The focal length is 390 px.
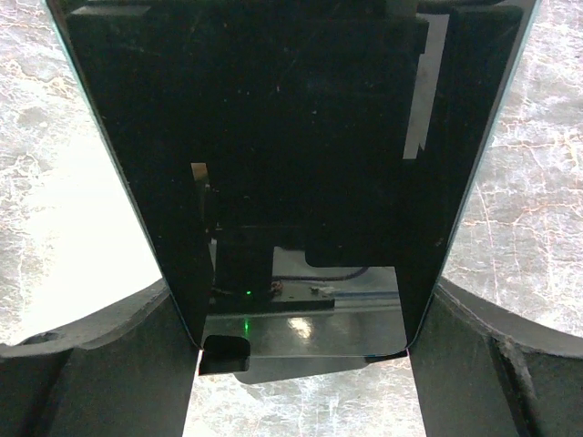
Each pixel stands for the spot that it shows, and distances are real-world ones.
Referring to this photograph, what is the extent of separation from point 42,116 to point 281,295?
0.571ft

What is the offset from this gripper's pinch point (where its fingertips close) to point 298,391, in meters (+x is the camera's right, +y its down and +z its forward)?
(-0.001, 0.069, 0.047)

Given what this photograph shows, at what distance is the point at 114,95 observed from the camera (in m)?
0.065

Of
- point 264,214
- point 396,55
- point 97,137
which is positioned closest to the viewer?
point 396,55

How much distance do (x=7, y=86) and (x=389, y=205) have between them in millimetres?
214

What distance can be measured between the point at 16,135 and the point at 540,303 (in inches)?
11.20

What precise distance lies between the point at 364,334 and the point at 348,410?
0.340 feet

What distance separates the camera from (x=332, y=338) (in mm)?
115

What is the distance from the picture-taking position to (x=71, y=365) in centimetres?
6.5

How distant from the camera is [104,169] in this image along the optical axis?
20.2 cm

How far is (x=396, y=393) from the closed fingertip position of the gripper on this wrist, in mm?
100

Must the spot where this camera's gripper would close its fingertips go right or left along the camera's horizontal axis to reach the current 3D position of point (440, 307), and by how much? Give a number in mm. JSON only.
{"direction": "right", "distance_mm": 35}

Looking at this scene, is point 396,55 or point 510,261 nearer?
point 396,55

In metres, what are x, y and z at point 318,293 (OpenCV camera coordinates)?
(0.007, 0.019, 0.101)

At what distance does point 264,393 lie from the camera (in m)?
0.196

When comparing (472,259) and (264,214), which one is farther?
(472,259)

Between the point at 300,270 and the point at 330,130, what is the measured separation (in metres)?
0.039

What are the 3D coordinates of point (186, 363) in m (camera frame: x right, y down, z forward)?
(-0.033, 0.045, 0.124)

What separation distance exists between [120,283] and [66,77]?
0.109 metres

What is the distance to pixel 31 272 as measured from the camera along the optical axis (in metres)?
0.197

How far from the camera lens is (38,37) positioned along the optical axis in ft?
0.675

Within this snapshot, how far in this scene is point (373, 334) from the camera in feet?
0.375

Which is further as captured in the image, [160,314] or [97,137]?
[97,137]

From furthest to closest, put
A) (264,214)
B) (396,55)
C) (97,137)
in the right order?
(97,137)
(264,214)
(396,55)

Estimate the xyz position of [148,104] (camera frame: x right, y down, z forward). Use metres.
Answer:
(-0.024, -0.019, 0.066)

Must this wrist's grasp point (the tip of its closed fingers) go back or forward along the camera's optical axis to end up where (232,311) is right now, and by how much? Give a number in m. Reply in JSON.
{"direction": "back", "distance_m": 0.042}

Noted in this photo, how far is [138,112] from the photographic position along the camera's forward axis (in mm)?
67
